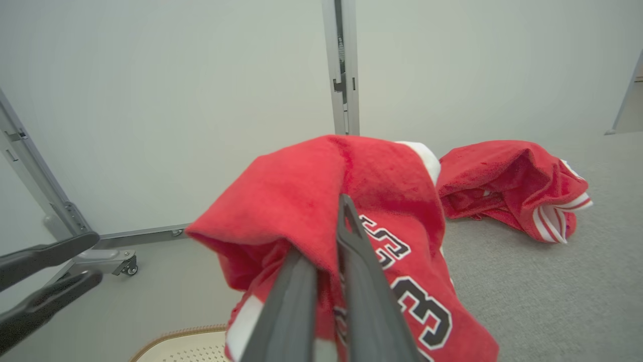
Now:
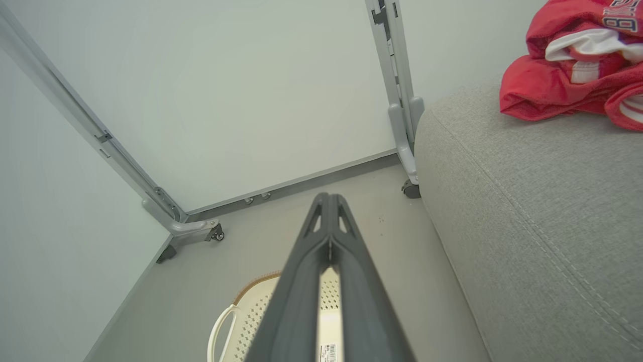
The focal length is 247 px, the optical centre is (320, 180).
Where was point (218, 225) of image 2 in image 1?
[132, 257]
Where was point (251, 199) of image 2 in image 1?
[179, 232]
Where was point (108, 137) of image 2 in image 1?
[23, 135]
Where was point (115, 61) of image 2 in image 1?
[55, 59]
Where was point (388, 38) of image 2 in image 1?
[344, 102]
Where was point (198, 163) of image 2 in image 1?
[125, 184]
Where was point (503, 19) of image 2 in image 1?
[440, 111]
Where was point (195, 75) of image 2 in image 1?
[144, 93]
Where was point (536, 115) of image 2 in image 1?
[453, 213]
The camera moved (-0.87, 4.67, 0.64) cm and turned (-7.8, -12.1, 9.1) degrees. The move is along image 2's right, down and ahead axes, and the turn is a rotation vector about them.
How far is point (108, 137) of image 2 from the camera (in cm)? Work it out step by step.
Match in image 1: (23, 135)
Lens distortion: too large to triangulate
Depth ~ 85.3 cm
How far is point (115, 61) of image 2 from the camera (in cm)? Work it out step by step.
Match in image 1: (55, 59)
Lens distortion: too large to triangulate
Depth ~ 72.3 cm
